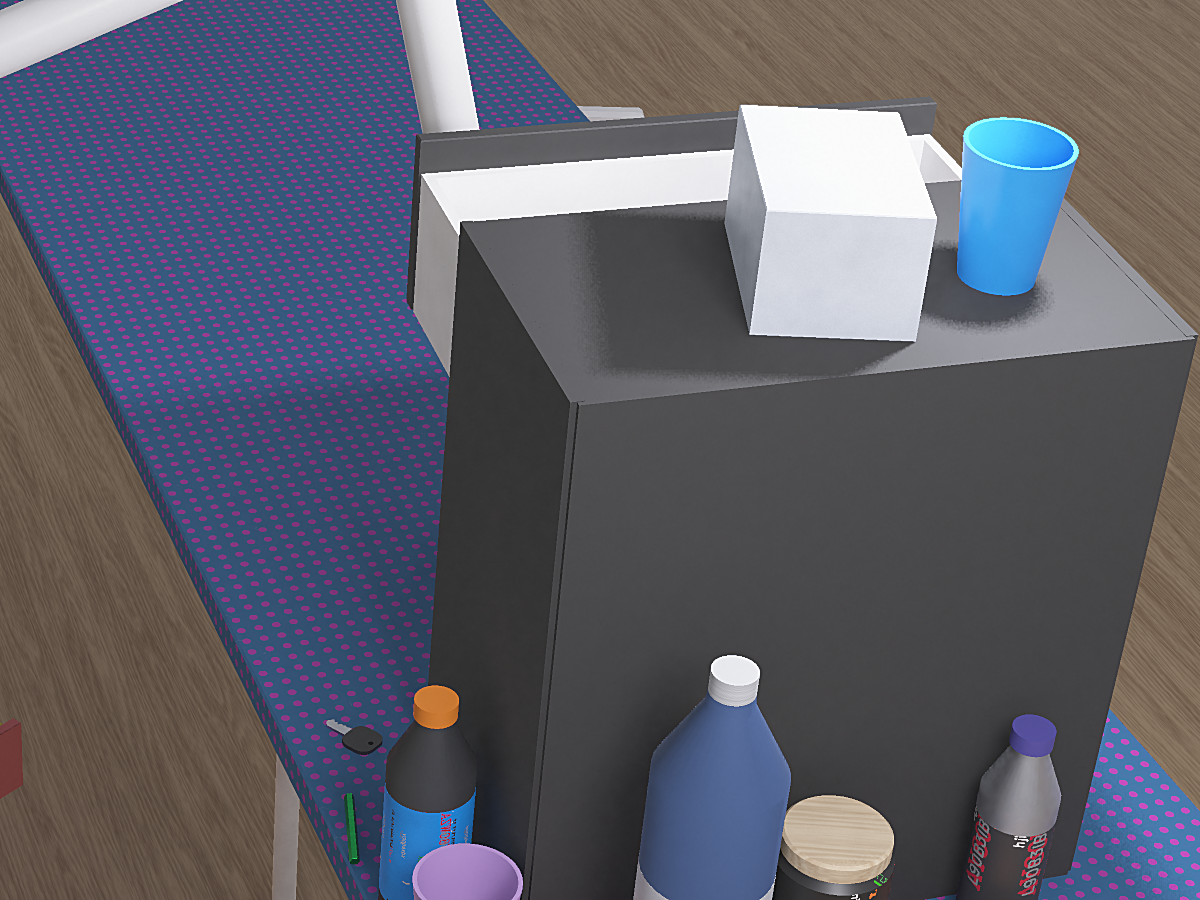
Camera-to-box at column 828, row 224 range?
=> 1.69 metres
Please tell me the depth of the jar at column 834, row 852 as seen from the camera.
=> 1.79 metres
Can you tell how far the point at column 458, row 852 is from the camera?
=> 1.85 metres
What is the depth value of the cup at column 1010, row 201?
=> 1.76 metres
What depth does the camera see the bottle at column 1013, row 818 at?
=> 1.88 metres
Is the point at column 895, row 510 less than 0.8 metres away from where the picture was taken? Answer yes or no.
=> no
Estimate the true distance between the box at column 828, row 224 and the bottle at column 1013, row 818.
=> 0.46 metres
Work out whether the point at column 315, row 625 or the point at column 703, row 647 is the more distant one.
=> the point at column 315, row 625
